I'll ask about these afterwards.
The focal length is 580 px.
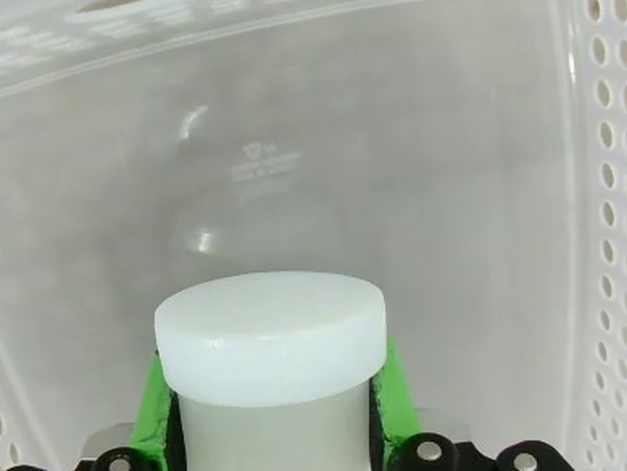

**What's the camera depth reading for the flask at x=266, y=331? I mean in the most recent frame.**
115 mm.

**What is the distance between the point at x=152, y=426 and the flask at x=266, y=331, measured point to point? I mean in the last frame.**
31 mm.

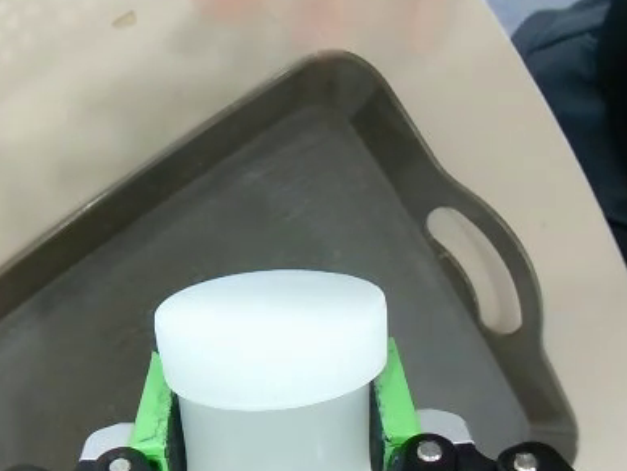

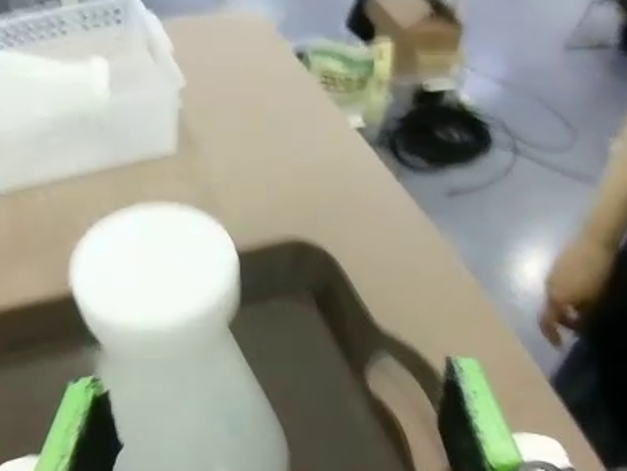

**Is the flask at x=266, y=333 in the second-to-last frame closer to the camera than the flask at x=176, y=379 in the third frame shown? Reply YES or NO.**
YES.

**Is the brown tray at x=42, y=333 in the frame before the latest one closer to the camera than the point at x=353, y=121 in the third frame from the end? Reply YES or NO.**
NO.

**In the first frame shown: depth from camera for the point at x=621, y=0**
128 mm.

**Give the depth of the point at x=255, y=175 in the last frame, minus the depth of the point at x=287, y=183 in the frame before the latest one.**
187 mm.

